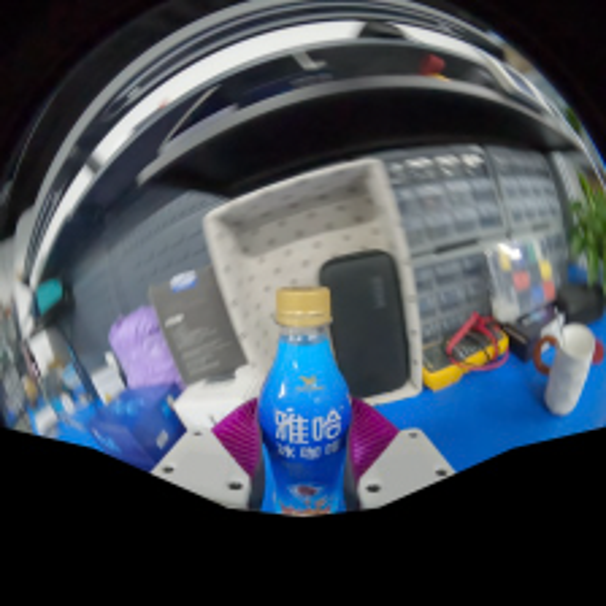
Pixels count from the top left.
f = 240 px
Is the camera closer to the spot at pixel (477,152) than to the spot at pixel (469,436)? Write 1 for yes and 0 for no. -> 0
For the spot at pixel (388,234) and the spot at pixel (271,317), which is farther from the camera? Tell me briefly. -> That would be the spot at pixel (271,317).
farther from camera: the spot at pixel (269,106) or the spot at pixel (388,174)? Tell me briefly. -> My answer is the spot at pixel (388,174).
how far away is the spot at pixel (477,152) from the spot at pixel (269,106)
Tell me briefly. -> ~38.3 centimetres
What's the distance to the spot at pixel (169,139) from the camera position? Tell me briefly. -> Around 29.0 centimetres.
